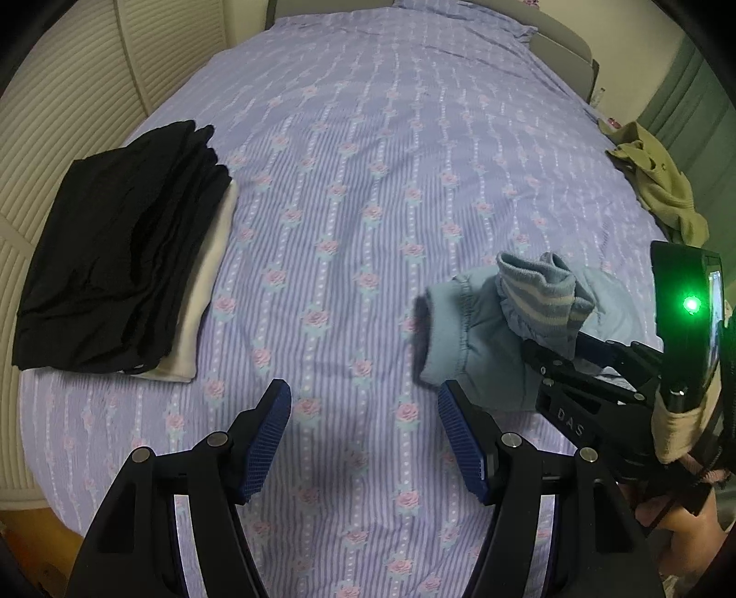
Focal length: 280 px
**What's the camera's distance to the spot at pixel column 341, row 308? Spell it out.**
Twenty-eight centimetres

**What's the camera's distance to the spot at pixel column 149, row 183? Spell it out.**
Seventeen centimetres

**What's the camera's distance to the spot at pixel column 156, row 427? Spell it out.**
Twenty-two centimetres

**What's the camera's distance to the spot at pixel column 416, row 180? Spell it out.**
Thirty-four centimetres

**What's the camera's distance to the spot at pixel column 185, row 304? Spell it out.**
Twenty-three centimetres

